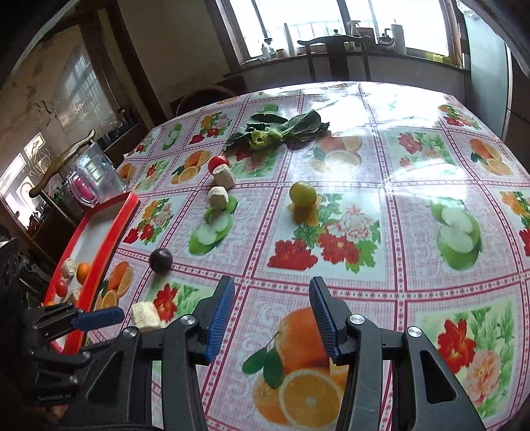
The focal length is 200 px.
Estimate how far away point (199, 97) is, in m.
1.424
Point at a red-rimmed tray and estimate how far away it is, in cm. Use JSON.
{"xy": [94, 240], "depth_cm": 29.4}
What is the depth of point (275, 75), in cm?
117.6
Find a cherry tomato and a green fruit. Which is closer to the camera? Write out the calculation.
Cherry tomato: at (216, 160), depth ≈ 26.0 cm
Green fruit: at (302, 193), depth ≈ 19.0 cm
Comparison: 19.0 < 26.0
Closer to the camera: green fruit
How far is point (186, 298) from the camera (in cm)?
16.9
